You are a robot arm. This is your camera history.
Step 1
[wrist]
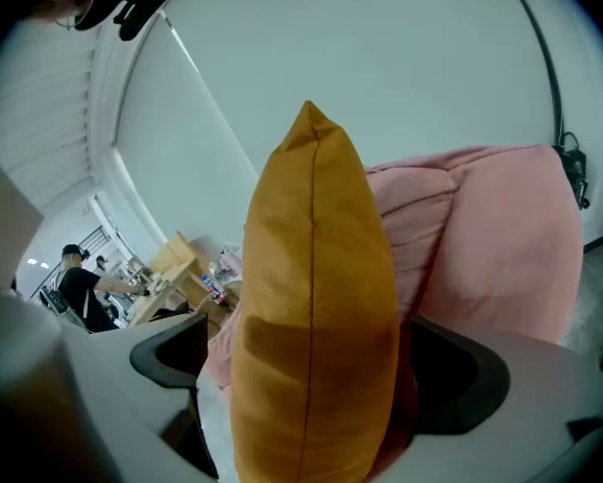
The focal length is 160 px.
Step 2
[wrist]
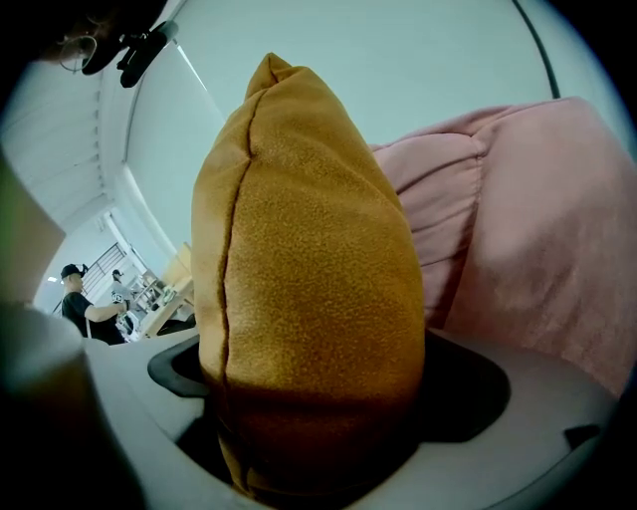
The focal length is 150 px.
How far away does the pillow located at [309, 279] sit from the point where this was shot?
around 5.5 cm
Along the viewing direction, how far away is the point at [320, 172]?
around 6.5 cm
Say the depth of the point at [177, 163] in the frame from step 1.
around 94.2 cm
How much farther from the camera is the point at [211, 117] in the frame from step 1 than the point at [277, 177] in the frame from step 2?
64.3 cm
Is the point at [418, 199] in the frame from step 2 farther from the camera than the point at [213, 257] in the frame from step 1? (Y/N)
N
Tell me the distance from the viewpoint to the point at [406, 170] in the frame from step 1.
around 17.8 cm
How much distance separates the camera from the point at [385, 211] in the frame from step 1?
around 19.9 cm
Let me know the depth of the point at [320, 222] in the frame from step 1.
around 9.9 cm
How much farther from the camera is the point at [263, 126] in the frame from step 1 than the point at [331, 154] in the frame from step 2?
57.6 cm
